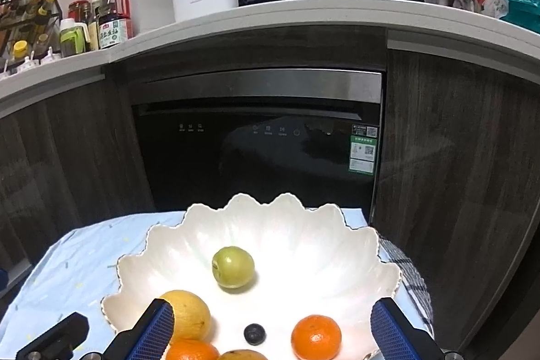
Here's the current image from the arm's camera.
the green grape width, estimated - 46mm
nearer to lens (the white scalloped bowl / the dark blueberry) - the dark blueberry
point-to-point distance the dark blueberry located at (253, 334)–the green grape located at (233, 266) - 77mm
